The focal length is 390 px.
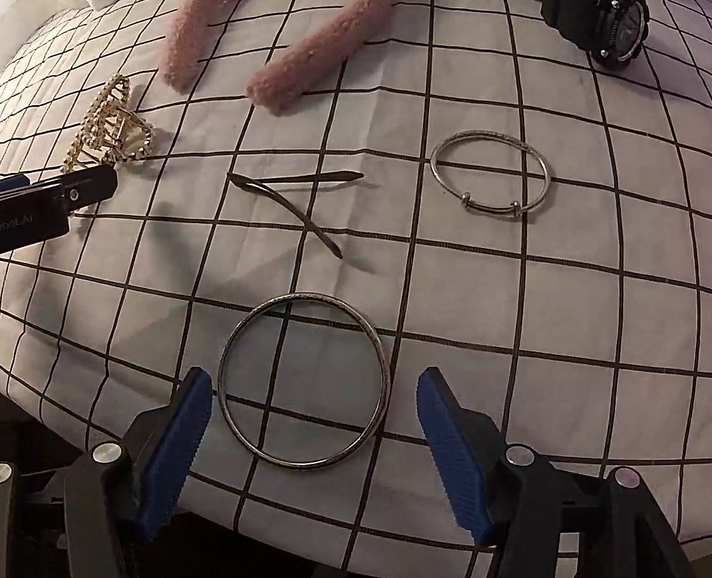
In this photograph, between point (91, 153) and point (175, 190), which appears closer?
point (175, 190)

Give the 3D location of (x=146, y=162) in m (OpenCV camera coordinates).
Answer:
(-0.122, -0.075, 0.201)

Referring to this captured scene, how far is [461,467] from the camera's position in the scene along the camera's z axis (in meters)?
0.081

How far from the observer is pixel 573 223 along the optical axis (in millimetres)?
151

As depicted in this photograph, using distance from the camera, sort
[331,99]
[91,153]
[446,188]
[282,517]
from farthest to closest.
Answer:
[91,153] > [331,99] > [446,188] > [282,517]

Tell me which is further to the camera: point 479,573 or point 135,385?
point 135,385

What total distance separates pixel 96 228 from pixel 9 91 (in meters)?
0.352

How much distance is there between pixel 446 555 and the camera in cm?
12.3

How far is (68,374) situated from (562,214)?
263mm

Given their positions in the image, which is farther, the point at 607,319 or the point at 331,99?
the point at 331,99

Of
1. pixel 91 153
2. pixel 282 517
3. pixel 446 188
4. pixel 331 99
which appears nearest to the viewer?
pixel 282 517

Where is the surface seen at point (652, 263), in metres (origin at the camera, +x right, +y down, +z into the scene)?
(0.133, -0.011, 0.140)

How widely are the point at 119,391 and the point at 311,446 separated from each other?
10.2cm

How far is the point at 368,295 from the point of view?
0.158m

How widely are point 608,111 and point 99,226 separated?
0.954ft

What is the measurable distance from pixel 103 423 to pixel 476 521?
0.180 meters

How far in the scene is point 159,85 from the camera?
217mm

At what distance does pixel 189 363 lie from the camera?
164 millimetres

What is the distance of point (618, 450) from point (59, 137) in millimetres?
407

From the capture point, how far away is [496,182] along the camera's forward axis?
0.528 feet

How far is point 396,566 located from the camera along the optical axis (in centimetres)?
12.4

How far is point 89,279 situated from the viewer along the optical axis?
18.8 cm

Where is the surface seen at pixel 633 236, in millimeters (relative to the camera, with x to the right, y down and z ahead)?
(125, -23, 144)
